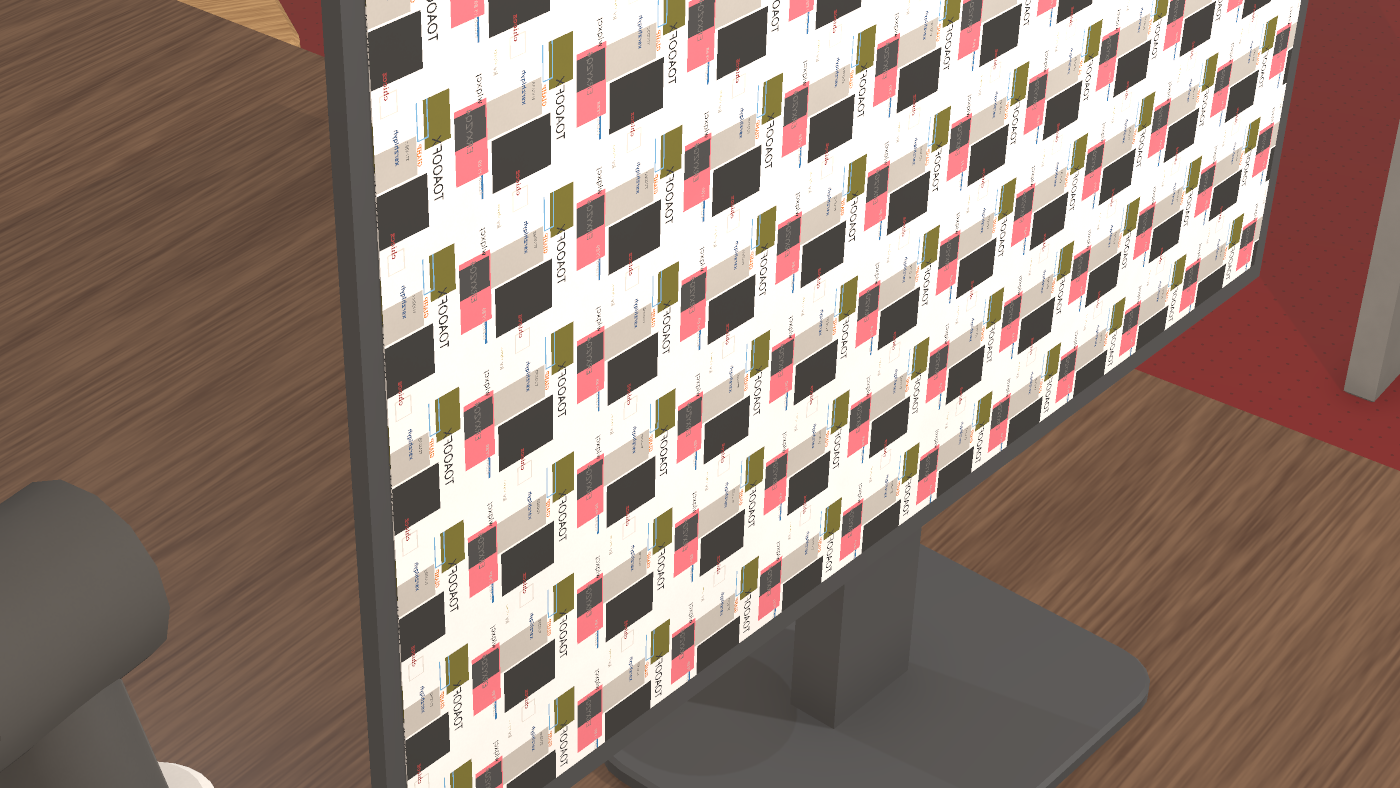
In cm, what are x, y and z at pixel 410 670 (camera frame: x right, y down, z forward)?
(-9.6, 9.2, 83.1)

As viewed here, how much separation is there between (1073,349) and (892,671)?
6.60 inches

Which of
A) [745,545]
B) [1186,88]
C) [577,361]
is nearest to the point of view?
[577,361]

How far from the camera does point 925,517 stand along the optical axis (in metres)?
1.08

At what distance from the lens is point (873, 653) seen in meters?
1.11

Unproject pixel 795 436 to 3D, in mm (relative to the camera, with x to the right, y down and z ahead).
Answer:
(37, 16, 966)

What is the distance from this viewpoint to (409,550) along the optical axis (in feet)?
2.64

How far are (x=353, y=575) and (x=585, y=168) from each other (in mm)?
463

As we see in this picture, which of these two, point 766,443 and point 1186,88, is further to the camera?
point 1186,88

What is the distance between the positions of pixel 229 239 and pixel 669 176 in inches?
27.15

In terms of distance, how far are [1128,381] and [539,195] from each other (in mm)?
654

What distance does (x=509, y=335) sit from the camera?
80.1 cm

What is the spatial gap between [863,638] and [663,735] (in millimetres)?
99

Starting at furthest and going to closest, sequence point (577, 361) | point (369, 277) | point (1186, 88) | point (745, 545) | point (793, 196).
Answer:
point (1186, 88), point (745, 545), point (793, 196), point (577, 361), point (369, 277)

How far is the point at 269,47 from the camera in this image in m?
1.68

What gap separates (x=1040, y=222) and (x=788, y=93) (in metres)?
0.22

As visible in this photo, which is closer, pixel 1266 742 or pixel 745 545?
pixel 745 545

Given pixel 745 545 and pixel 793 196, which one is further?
pixel 745 545

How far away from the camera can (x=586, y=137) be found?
0.79 meters

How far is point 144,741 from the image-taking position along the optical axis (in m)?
0.66

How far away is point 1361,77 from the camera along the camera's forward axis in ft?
10.95

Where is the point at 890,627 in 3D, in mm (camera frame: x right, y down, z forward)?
(85, 105, 1118)

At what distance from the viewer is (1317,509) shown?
127.7 centimetres
